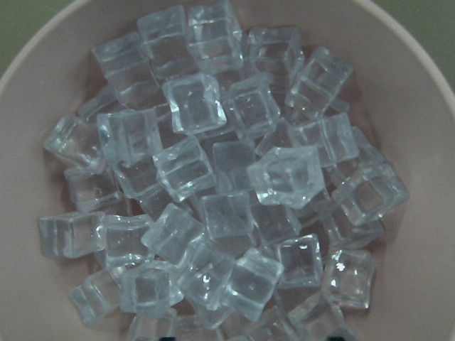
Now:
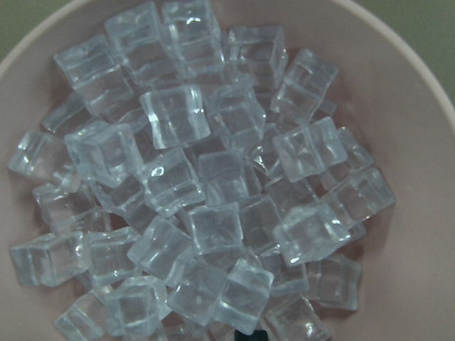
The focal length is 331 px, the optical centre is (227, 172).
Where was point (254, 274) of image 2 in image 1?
[264, 263]
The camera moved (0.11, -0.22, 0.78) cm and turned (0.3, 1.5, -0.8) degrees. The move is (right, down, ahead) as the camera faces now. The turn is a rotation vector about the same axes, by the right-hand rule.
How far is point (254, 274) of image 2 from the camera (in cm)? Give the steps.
Match in image 1: (264, 263)
Lens distortion: small
With the camera's turn undone = (264, 263) rotated by (-0.3, -1.5, 0.8) degrees = (254, 265)
Shift in y = 265 - 274 = -9 px, too small to triangulate
Estimated depth ≈ 15.7 cm
